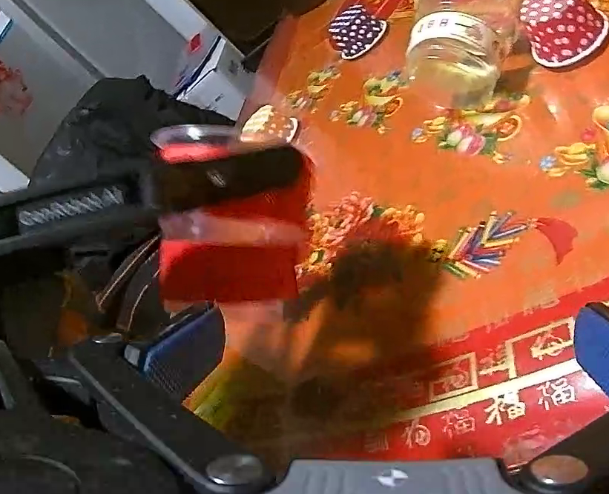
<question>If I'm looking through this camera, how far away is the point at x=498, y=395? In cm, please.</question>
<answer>20.3</answer>
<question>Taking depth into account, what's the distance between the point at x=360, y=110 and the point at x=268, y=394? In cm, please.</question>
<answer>22.1</answer>
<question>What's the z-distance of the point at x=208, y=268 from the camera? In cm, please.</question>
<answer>21.5</answer>
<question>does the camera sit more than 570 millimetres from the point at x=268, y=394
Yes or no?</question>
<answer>No</answer>
